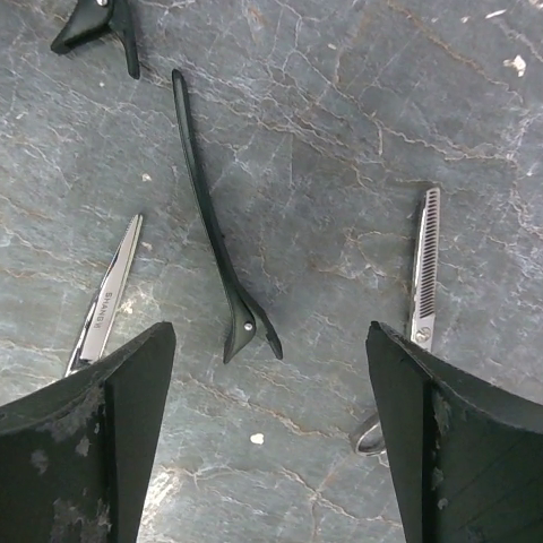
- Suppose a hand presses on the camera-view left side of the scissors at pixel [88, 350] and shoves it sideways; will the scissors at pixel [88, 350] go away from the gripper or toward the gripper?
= toward the gripper
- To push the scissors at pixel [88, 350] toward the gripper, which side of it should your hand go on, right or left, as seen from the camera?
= left
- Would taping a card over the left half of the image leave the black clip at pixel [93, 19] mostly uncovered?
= no
